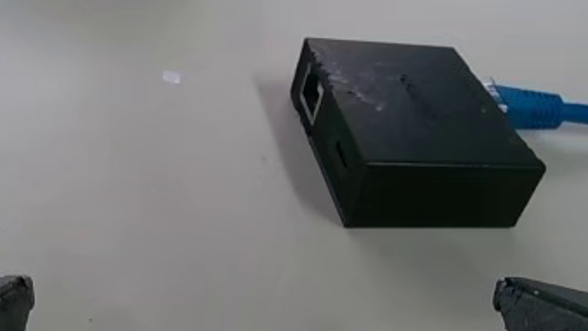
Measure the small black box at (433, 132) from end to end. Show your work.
Physical size ~ 4.8 cm
Endpoints: (307, 132), (516, 132)
Apparent size = 516 - 307 = 209 px
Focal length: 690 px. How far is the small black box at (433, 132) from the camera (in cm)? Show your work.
Depth = focal length * physical size / apparent size = 690 * 4.8 / 209 = 15.8 cm
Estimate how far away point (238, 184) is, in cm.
15.7
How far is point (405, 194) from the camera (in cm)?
14.9
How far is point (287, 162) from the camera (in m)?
0.166
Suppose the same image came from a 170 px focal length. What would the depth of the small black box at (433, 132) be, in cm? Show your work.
Depth = focal length * physical size / apparent size = 170 * 4.8 / 209 = 3.9 cm
